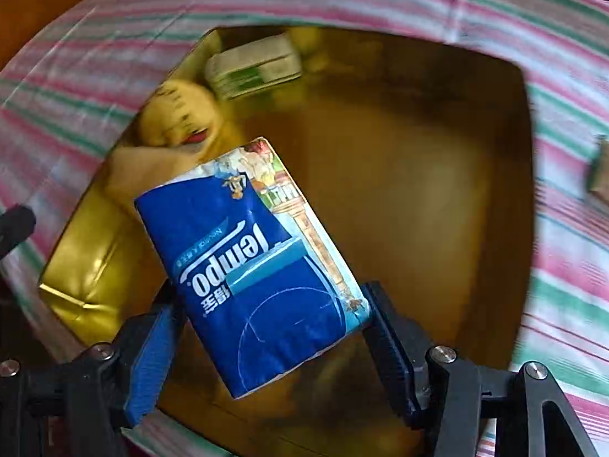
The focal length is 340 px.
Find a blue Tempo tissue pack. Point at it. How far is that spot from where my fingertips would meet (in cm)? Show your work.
Where the fingertips would meet: at (274, 289), depth ~ 12.9 cm
Blue Tempo tissue pack: at (269, 293), depth ~ 9.1 cm
Forward = object depth - fingertip depth = 9.1 - 12.9 = -3.8 cm
Right of the fingertips ~ -0.2 cm
Down from the fingertips ~ -0.9 cm
Straight-line distance = sqrt(forward**2 + right**2 + down**2) = sqrt((-3.8)**2 + (-0.2)**2 + (-0.9)**2) = 3.9 cm
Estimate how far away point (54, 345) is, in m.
0.224
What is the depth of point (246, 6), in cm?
38.3
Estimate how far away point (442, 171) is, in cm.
21.5
